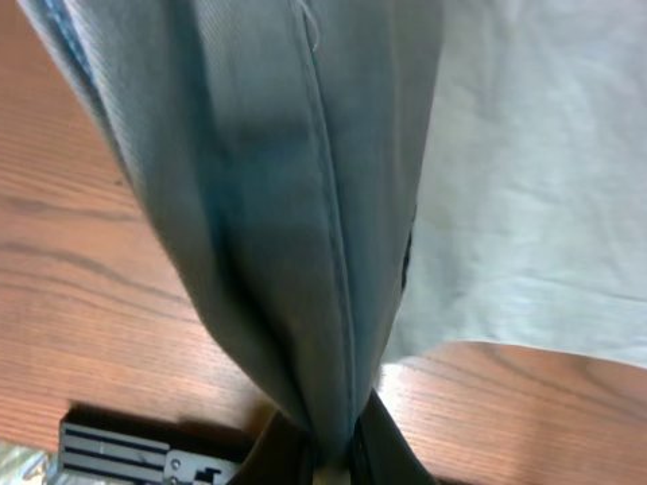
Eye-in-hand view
Input: Which one is less deep in the scene, pixel (605, 460) or pixel (510, 68)?
Output: pixel (510, 68)
Input: Depth reading at pixel (589, 266)? Report lengths in millimetres.
Output: around 357 mm
Input: Give me the direct distance from pixel (639, 293) to pixel (383, 431). Report lengths in millimetres.
Output: around 390 mm
Input: Estimate the distance from the camera to pixel (639, 293). Report lengths in millimetres.
Output: around 362 mm
Input: the depth at pixel (171, 421)? Report lengths in millimetres.
Output: around 419 mm
Input: Does pixel (383, 431) lie beyond 30 mm of the camera? Return a boolean.
Output: true
